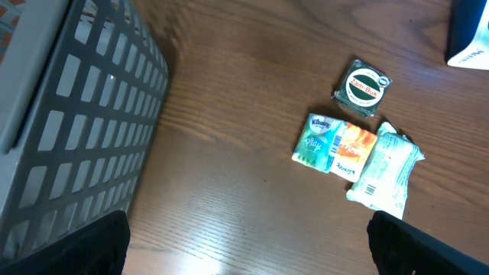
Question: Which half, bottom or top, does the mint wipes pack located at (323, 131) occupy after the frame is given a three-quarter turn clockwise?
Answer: top

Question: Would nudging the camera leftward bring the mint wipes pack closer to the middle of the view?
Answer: no

